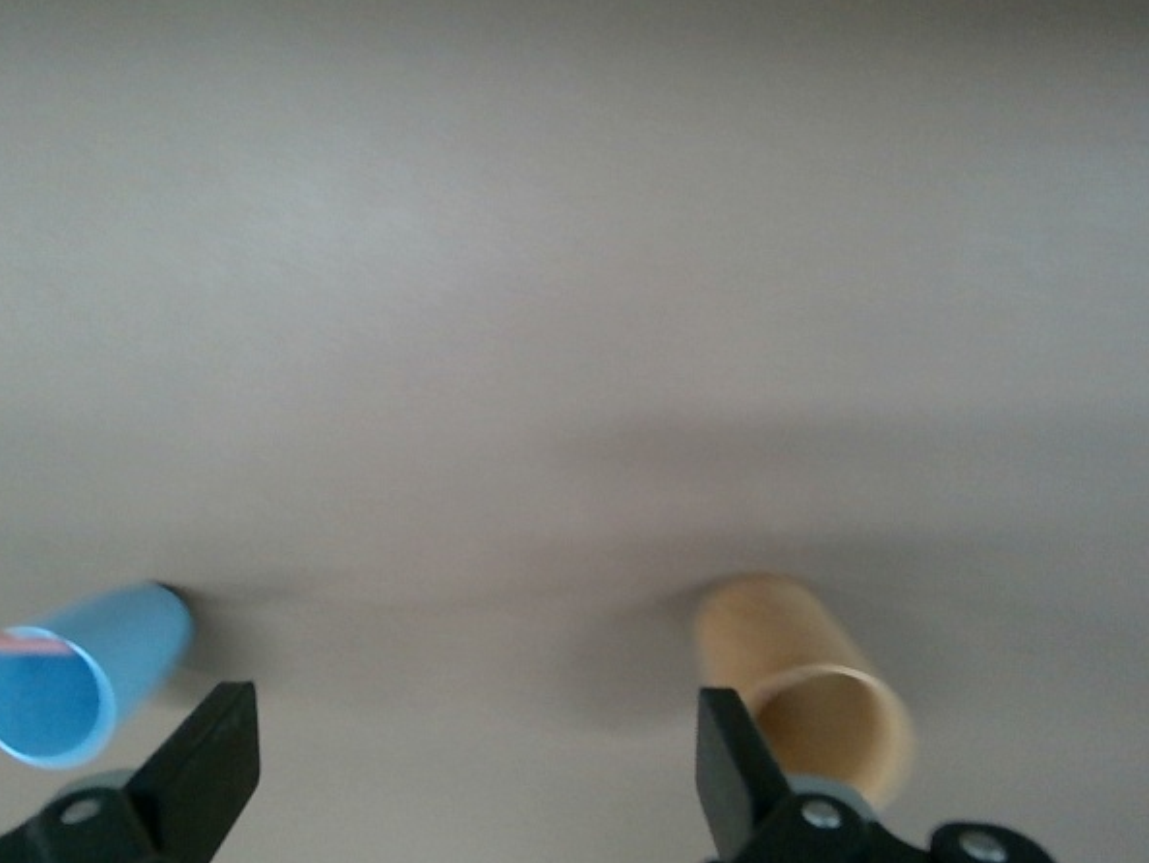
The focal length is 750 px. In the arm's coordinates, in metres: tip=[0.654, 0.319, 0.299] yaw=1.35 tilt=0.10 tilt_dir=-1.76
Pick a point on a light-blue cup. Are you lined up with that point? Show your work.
Light-blue cup: pixel (51, 709)
Spot straight below the gripper: (560, 471)
Gap right in the picture: about -0.297 m
Gap up in the picture: about -0.131 m
Picture right, in the arm's axes = (cos(yaw), sin(yaw)) = (cos(1.35), sin(1.35)) = (0.219, 0.976)
Picture up, in the arm's axes = (-sin(yaw), cos(yaw)) = (-0.976, 0.219)
Move = gap right * picture right + gap up * picture up = -0.297 * (0.219, 0.976) + (-0.131) * (-0.976, 0.219) = (0.063, -0.319) m
Goal = tip + move = (0.654, 0.319) + (0.063, -0.319) = (0.717, 0.000) m
Distance to move = sqrt(0.063^2 + (-0.319)^2) = 0.325 m
Lined up (within 0.02 m)? 0.325 >= 0.02, so no
